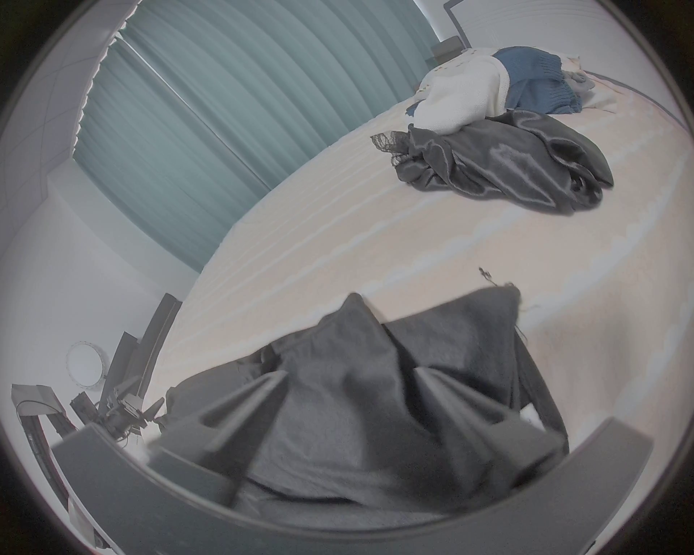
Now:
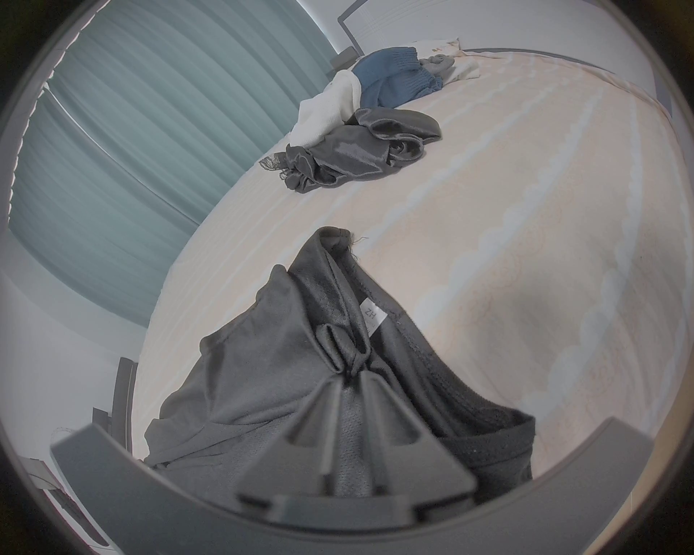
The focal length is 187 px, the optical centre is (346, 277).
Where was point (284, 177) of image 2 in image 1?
[396, 163]
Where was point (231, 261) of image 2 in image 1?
[308, 249]
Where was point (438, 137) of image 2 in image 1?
[610, 185]
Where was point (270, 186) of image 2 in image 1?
[367, 169]
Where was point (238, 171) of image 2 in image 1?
[319, 144]
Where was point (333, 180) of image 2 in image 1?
[478, 190]
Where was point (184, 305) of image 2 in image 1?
[241, 275]
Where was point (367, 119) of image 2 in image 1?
[541, 129]
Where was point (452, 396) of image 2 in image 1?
on the gripper
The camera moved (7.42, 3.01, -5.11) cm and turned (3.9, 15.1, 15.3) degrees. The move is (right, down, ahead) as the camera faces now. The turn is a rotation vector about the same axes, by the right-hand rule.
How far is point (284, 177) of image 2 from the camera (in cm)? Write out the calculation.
In image 1: (396, 163)
Lens distortion: too large to triangulate
Estimated depth ≈ 29.6 cm
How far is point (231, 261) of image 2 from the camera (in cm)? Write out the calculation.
In image 1: (308, 249)
Lens distortion: too large to triangulate
Estimated depth ≈ 30.6 cm
